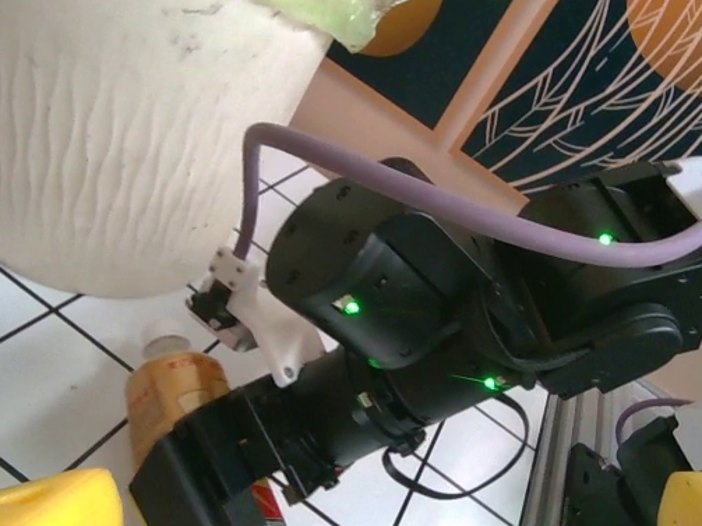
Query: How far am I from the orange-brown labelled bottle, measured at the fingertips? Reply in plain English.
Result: Distance from the fingertips to the orange-brown labelled bottle: 0.277 m.
